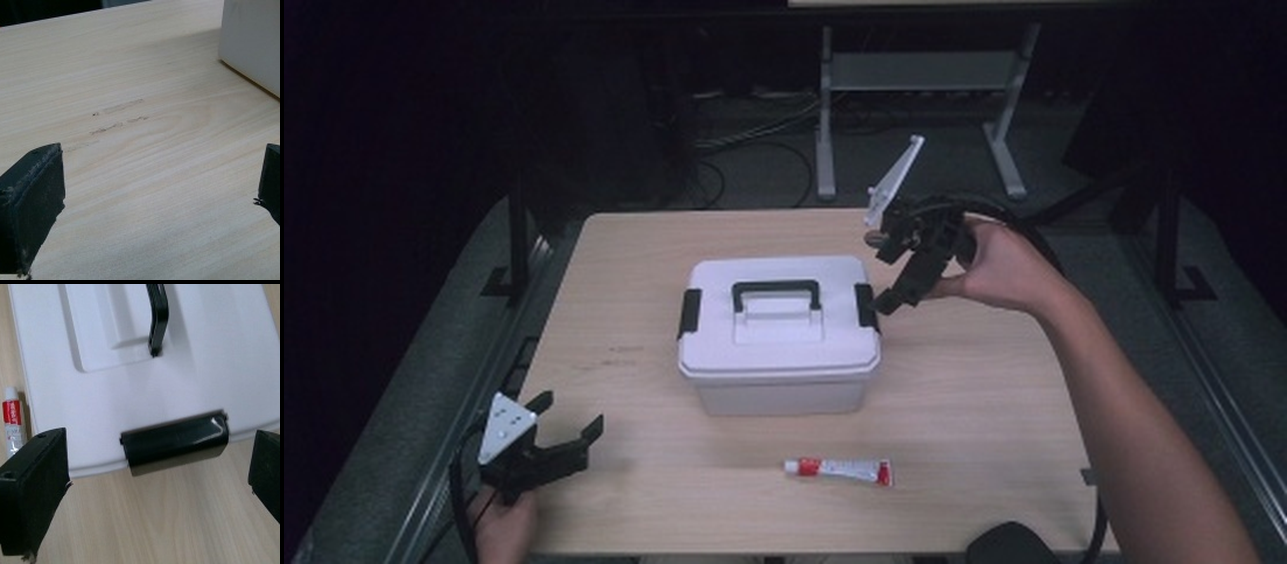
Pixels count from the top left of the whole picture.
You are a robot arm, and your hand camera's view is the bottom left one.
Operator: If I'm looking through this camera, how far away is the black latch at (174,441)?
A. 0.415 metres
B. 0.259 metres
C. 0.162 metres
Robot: C
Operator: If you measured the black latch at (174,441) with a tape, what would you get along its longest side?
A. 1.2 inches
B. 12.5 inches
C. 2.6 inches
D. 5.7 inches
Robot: C
